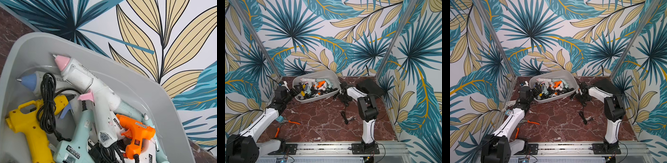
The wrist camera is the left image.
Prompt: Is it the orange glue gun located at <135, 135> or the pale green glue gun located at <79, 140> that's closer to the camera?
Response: the pale green glue gun

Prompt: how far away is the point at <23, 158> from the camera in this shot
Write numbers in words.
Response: twenty-four centimetres

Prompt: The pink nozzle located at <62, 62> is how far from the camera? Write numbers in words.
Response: thirty-one centimetres

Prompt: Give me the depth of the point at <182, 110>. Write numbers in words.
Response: sixty-one centimetres

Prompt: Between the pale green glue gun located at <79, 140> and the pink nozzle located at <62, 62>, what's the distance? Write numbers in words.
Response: fourteen centimetres

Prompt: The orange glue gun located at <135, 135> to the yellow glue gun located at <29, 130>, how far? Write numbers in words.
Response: twenty-one centimetres

